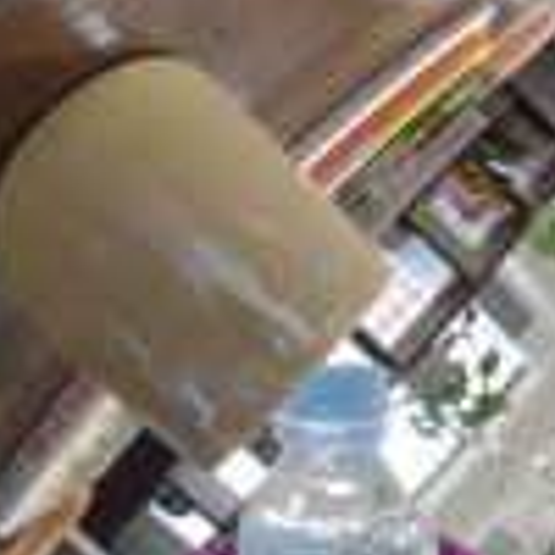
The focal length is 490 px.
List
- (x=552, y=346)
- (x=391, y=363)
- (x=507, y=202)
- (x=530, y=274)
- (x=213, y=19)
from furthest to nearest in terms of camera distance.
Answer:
(x=552, y=346)
(x=530, y=274)
(x=507, y=202)
(x=391, y=363)
(x=213, y=19)

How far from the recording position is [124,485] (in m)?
1.422

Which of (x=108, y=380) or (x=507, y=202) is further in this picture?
(x=507, y=202)

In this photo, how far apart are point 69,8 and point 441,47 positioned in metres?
0.303

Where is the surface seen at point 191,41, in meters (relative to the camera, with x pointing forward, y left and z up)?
(0.126, 0.026, 0.068)

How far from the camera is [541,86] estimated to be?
6.306 ft

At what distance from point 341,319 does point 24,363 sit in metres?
0.164

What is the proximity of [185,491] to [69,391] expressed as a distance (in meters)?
1.314

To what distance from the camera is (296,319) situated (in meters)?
0.092

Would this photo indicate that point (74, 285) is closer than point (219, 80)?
Yes

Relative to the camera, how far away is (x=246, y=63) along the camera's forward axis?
0.164m

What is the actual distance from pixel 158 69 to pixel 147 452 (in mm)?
1499

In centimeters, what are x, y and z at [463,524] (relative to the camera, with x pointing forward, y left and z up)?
(523.3, -231.5, -308.7)

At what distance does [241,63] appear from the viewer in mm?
161

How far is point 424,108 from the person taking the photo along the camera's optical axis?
1.164ft

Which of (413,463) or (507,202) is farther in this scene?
(413,463)

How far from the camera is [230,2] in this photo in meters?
0.124

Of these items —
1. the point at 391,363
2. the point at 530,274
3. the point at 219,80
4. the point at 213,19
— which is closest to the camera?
the point at 213,19

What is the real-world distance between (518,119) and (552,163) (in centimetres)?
25.7

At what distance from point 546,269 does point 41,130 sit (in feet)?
20.929

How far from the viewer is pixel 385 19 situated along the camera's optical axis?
0.751ft

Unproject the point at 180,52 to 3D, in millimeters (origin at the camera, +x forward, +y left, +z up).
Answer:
(126, 29, 64)

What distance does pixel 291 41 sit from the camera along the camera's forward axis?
174 mm
